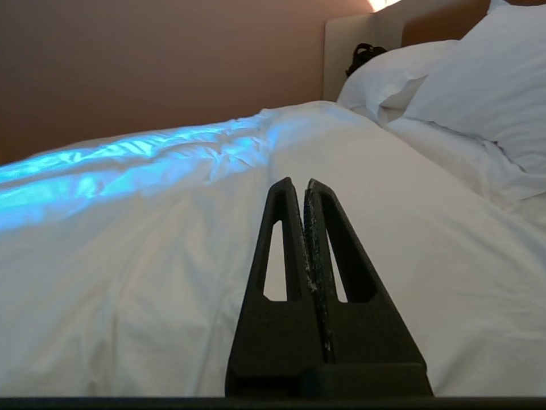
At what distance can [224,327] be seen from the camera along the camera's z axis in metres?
0.44

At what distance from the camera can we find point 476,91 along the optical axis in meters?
0.77

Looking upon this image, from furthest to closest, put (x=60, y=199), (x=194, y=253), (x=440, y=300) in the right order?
(x=60, y=199), (x=194, y=253), (x=440, y=300)

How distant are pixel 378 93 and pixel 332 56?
1.56 metres

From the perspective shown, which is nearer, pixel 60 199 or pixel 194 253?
pixel 194 253

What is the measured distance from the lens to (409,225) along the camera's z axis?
1.534 feet

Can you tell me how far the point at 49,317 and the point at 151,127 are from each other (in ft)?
8.29

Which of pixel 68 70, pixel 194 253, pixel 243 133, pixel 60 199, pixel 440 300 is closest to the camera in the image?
pixel 440 300

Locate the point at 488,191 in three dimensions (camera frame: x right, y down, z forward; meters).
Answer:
(0.368, -0.024, 0.620)

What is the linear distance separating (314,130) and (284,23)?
1894 mm

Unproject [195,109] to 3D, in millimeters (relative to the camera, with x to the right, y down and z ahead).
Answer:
(-582, -724, 2787)

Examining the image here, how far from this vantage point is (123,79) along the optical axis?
8.648ft

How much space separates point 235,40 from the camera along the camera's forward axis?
2601mm

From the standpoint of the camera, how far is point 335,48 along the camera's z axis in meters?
2.69

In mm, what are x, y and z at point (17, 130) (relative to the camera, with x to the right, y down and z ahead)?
(-1894, -552, 2727)

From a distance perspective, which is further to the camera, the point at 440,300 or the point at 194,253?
the point at 194,253

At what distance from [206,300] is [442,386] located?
28.1cm

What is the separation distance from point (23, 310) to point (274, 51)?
253.4 cm

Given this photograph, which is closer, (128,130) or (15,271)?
(15,271)

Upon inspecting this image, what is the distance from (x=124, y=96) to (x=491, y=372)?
2.83m

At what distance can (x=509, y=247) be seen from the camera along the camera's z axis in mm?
443

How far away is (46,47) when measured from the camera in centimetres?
249.2

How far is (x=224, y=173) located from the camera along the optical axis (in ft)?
3.06
